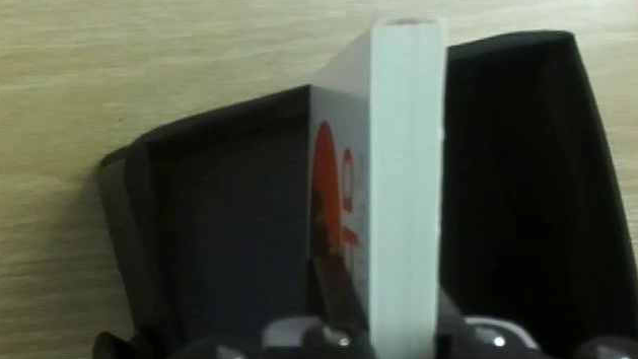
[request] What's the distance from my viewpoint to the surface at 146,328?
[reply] Maybe 24 cm.
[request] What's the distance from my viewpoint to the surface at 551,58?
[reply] Maybe 28 cm.
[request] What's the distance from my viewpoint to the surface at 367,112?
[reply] Maybe 14 cm.
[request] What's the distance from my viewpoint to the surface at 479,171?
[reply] Maybe 32 cm.
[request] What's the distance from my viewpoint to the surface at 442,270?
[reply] Maybe 32 cm.
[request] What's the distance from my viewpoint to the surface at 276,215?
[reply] Maybe 29 cm.
